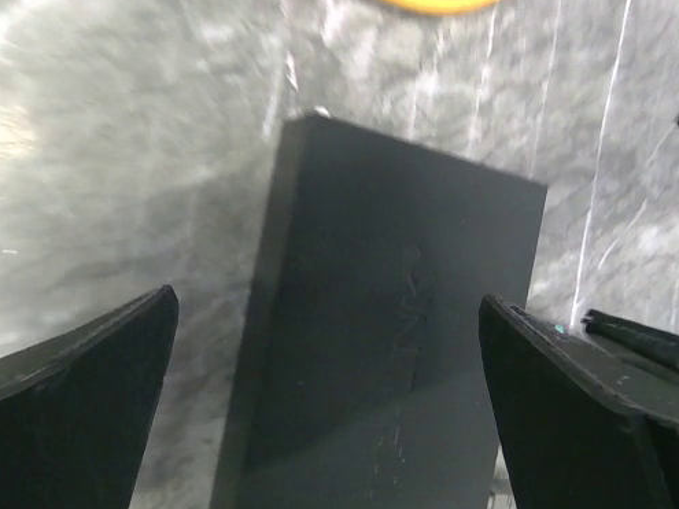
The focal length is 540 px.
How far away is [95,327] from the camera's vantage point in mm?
113

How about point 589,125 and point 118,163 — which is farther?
point 589,125

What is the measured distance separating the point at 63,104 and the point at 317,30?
84mm

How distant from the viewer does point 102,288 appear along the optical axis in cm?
16.1

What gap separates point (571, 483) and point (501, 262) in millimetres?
114

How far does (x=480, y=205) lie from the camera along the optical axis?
0.615ft

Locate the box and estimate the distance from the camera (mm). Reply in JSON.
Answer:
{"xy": [391, 347], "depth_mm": 177}

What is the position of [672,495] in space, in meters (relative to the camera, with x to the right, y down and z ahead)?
(0.038, 0.027, 0.061)

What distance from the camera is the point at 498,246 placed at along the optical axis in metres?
0.192

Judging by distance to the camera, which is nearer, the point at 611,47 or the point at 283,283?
the point at 283,283

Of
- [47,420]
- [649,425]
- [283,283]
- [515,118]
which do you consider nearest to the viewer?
[649,425]

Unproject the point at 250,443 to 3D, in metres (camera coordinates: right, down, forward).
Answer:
(-0.026, 0.055, 0.159)

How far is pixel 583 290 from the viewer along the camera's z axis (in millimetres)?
250

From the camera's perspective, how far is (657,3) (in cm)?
25.5

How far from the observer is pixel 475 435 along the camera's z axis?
0.196m

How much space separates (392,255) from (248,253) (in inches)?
1.87

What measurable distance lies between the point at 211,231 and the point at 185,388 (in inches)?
2.03

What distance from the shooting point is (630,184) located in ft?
0.844
